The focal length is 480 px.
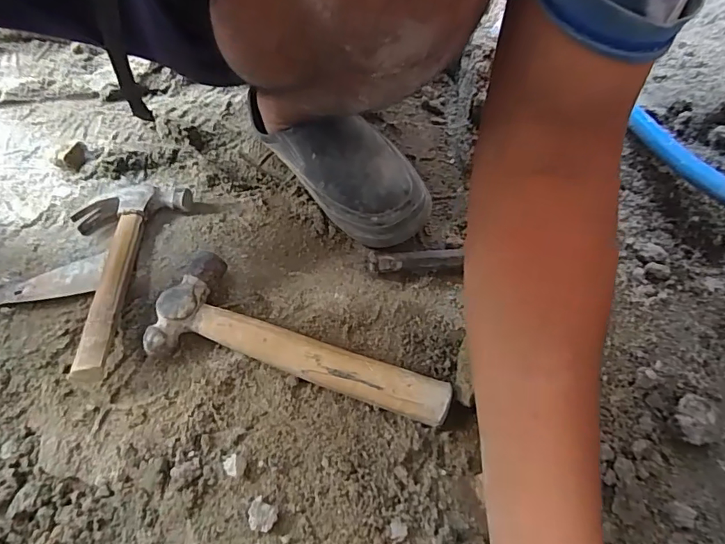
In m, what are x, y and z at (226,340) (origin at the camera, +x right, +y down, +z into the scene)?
(-0.113, 0.057, 0.395)

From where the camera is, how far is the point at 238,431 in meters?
0.37

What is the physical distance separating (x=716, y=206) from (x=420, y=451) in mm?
333

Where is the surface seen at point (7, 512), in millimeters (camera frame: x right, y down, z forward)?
(-266, 180, 358)

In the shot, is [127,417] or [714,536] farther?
[127,417]

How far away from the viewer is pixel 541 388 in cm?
26.0

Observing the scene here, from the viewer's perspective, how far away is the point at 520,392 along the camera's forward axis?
268 millimetres

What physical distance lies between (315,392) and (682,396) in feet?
0.91

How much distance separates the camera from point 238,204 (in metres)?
0.53

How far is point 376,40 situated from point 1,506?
42.7 centimetres

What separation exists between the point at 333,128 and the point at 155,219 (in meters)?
0.21

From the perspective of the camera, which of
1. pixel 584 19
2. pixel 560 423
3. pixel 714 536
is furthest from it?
pixel 714 536

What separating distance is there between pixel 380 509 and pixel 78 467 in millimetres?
230

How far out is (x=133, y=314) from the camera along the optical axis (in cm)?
42.9

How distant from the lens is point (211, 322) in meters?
0.40

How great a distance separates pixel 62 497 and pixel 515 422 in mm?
338

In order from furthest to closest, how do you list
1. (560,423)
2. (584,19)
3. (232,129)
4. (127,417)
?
(232,129) → (127,417) → (560,423) → (584,19)

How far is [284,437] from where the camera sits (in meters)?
0.37

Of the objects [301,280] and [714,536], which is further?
[301,280]

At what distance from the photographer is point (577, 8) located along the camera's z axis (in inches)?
8.57

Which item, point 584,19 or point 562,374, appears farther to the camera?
point 562,374

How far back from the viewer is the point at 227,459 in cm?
35.5

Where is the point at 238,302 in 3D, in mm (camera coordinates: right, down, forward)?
(-112, 27, 432)
